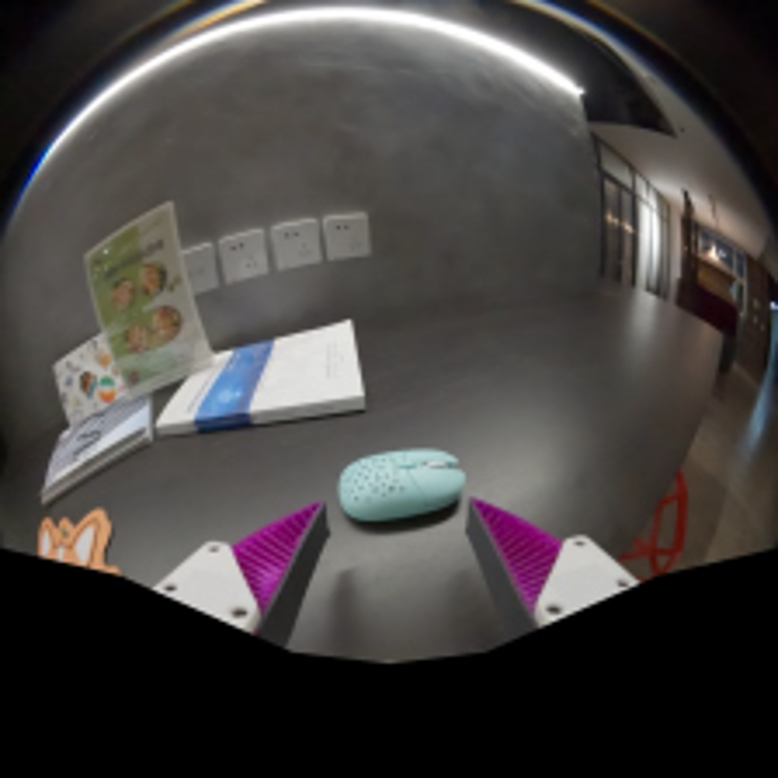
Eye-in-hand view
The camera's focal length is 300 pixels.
### What is the longest dimension of the mouse at 394,484?
3.7 inches.

